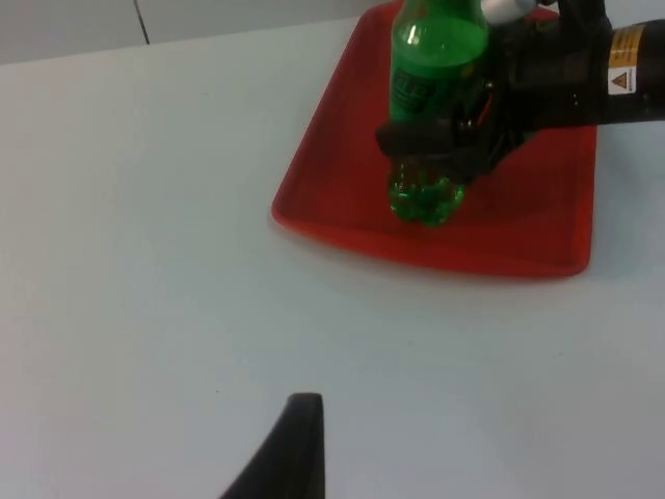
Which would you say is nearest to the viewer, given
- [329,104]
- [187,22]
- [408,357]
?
[408,357]

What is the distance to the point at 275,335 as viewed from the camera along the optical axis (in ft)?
1.52

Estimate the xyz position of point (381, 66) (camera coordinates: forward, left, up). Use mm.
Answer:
(668, -47, 204)

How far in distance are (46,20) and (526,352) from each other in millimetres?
580

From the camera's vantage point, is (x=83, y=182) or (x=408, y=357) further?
(x=83, y=182)

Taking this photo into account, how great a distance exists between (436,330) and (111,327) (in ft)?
0.79

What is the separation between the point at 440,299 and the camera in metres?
0.48

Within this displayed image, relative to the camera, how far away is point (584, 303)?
1.553ft

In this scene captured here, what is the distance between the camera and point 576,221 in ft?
1.70

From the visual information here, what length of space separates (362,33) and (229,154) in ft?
0.69

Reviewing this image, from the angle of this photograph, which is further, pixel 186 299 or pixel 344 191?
pixel 344 191

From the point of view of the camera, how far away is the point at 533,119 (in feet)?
1.33

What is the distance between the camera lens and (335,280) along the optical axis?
49.5 centimetres

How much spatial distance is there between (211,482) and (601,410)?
254 millimetres

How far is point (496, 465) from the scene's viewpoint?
398 mm

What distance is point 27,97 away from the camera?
0.66 metres

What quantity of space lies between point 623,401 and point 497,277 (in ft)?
0.41

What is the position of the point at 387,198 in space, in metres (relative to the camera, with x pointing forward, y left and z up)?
(0.546, -0.043, 0.054)

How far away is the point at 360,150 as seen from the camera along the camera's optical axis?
0.59 metres

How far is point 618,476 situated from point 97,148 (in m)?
0.51

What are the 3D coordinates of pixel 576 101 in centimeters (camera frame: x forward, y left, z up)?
(38.2, -14.2, 9.5)

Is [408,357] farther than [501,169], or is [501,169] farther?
[501,169]

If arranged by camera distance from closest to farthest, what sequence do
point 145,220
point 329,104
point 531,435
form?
point 531,435 < point 145,220 < point 329,104
